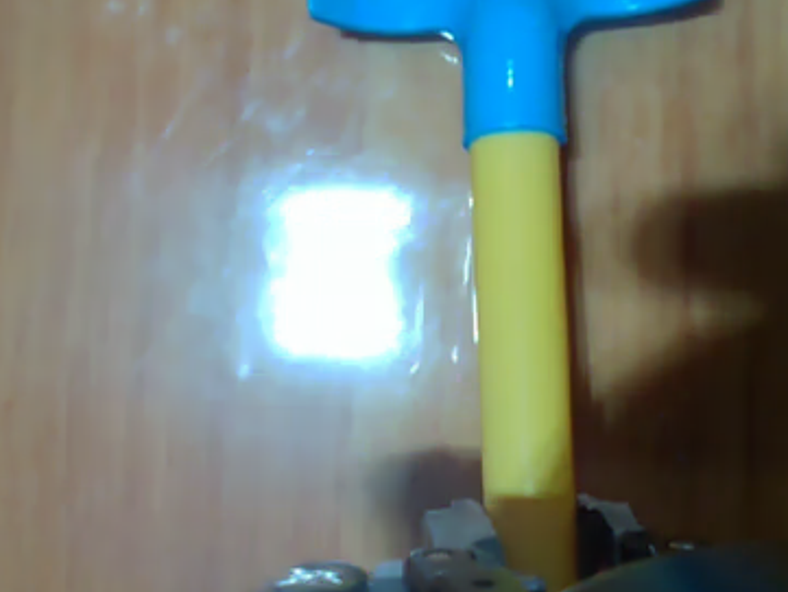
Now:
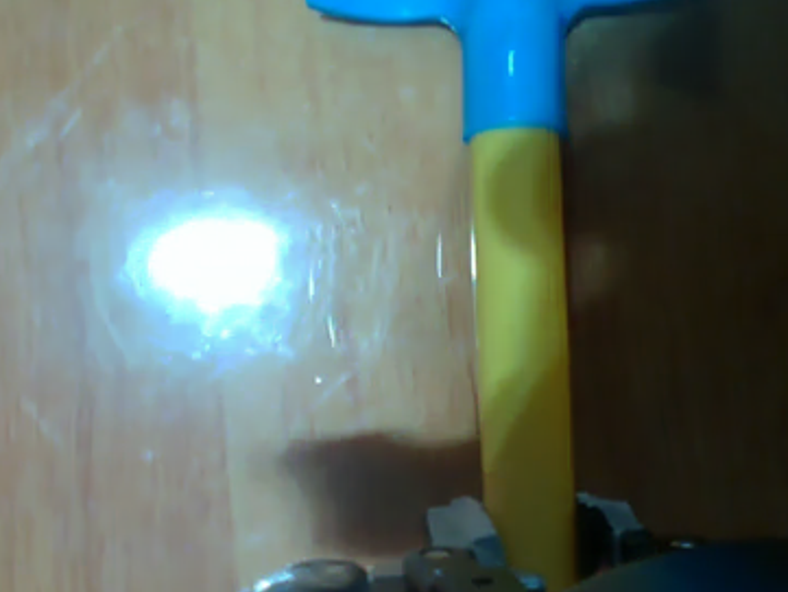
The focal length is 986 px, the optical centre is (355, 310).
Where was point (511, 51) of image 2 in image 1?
moved
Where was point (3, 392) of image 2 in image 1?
[154, 161]
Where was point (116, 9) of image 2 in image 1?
out of view
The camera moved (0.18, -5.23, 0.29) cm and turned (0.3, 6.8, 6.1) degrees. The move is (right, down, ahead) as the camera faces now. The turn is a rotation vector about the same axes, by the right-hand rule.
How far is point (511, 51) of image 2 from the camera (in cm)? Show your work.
In image 1: it moved, so can't triangulate
Depth: about 21.0 cm
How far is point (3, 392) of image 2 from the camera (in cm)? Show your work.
In image 1: (154, 161)
Lens distortion: small
With the camera's turn undone = (154, 161) rotated by (-0.3, -6.8, -6.1) degrees = (14, 191)
Shift in y = 191 - 392 = -201 px
Pixels from centre = 191 - 310 = -119 px
Depth = (focal length * move down - pixels from centre * move ahead) / shift = (986 * (-5.23) - (-119) * 0.29) / (-201) = (-5156.78 - (-34.51)) / (-201) = -5122.27 / (-201) = 25.5 cm
